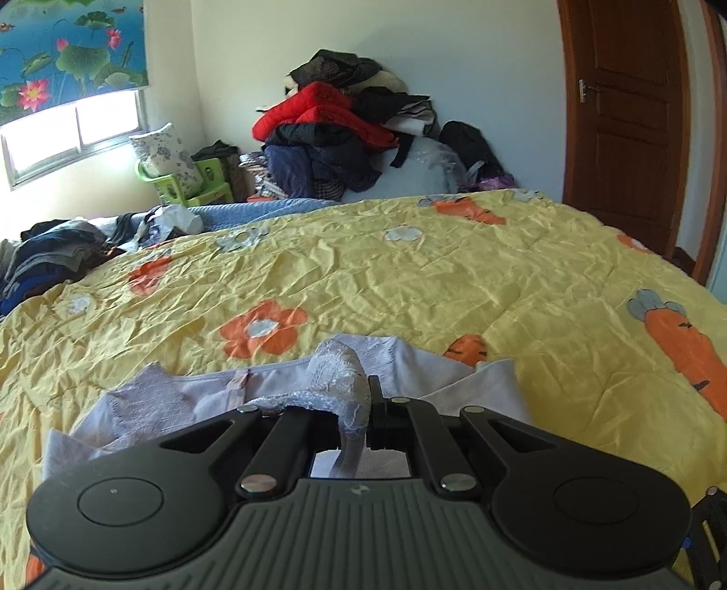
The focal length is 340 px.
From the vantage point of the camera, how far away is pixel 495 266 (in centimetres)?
41.6

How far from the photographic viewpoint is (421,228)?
54.6 cm

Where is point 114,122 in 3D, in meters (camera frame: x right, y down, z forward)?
(-1.697, -1.245, 1.647)

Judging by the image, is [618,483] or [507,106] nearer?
[618,483]

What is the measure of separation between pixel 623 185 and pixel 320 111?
5.851ft

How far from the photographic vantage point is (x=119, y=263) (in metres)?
0.590

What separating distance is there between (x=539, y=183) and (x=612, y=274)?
171.5 centimetres

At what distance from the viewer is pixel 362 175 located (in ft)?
4.894

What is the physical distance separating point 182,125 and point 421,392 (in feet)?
9.271

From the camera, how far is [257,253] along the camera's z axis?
0.528 m

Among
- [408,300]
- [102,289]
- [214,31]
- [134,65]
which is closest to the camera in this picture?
[408,300]

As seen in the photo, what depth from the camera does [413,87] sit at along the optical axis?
1.727m

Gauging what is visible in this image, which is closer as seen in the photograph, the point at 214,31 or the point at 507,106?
the point at 507,106

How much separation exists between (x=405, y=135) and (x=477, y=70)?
66.6cm

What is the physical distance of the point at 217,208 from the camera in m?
0.798

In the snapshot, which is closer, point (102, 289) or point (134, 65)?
point (102, 289)

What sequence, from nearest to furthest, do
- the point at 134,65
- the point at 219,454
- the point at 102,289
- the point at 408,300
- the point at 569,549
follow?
the point at 569,549, the point at 219,454, the point at 408,300, the point at 102,289, the point at 134,65

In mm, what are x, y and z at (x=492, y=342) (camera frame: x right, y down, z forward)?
(122, 37, 295)

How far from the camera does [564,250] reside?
0.436m

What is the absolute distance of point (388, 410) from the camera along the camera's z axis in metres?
0.103

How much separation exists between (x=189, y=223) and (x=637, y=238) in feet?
7.757

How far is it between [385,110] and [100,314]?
150.9 centimetres

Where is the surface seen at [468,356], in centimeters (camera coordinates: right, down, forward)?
(9.5, 4.7, 28.5)
